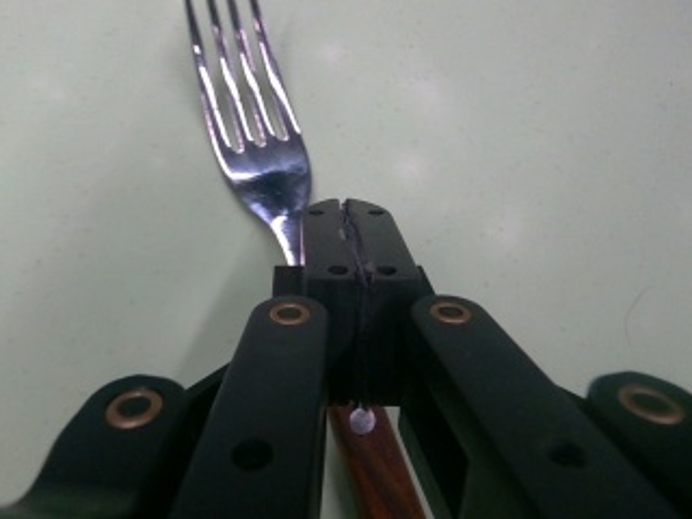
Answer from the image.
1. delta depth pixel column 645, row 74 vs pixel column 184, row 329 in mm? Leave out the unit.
47
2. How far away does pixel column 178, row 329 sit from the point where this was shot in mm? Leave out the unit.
115
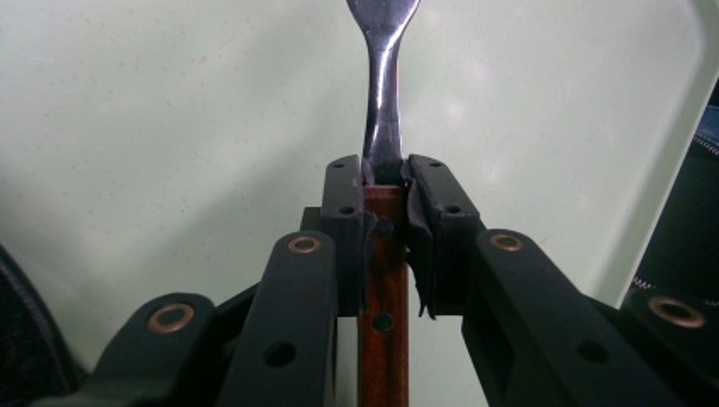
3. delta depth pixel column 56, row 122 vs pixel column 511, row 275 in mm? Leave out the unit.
39
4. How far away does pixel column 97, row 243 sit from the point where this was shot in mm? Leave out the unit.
104
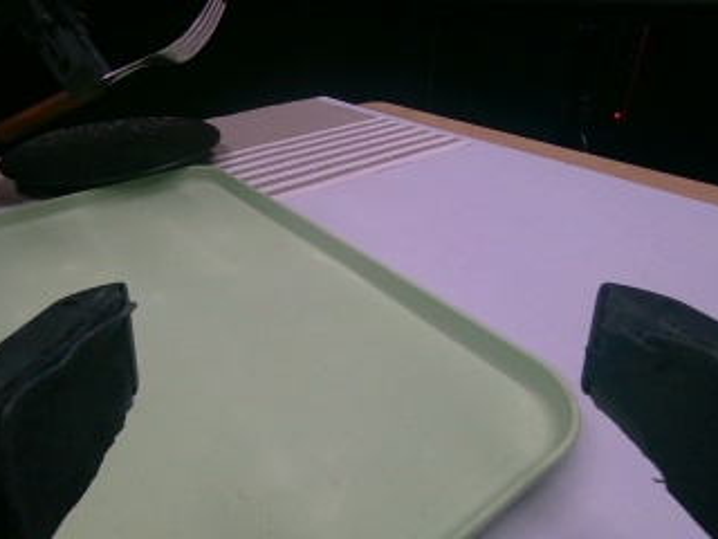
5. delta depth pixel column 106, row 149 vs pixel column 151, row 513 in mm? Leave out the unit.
309
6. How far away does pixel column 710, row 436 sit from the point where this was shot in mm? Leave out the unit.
69
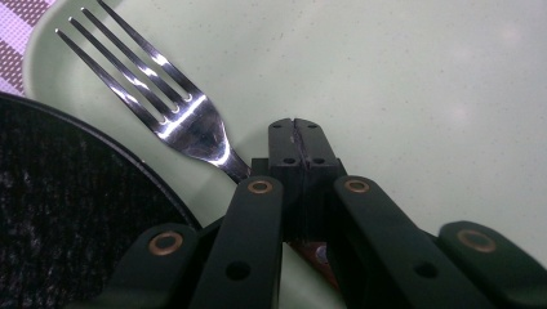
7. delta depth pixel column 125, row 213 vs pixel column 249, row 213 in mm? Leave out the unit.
26
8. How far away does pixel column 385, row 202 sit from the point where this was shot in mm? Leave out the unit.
69
